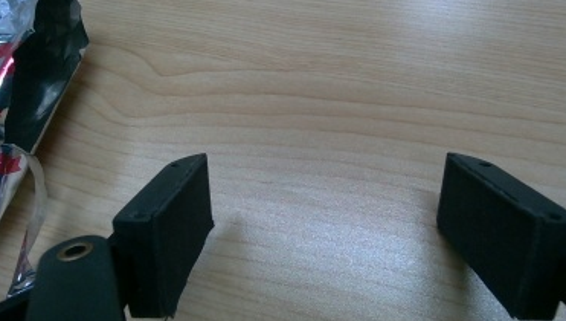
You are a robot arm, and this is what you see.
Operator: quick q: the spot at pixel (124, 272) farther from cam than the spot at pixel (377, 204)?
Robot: No
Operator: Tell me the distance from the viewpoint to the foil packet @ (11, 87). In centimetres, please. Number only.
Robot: 11.2
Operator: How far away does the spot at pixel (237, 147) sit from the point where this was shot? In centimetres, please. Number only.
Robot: 12.9
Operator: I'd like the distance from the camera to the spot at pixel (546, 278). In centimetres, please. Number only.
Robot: 5.9
